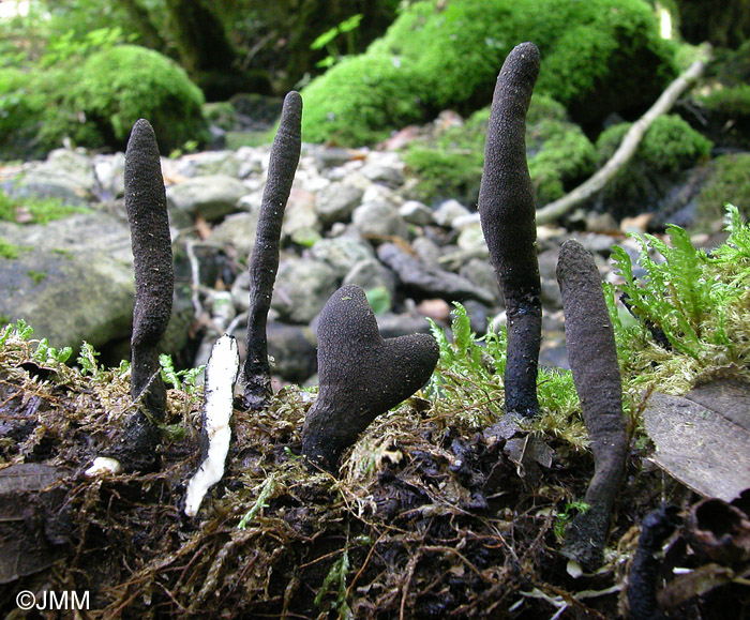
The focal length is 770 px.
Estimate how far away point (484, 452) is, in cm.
42.5
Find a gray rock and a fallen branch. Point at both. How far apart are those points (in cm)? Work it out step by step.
Gray rock: pixel (429, 277), depth ≈ 93.6 cm
Fallen branch: pixel (627, 142), depth ≈ 116.0 cm
Gap across the image ≈ 38.1 cm
Depth gap = 116.0 - 93.6 = 22.4 cm
Distance = sqrt(gap across the image^2 + depth gap^2) = sqrt(38.1^2 + 22.4^2) = 44.2 cm
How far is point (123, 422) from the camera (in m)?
0.443
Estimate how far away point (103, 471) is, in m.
0.424
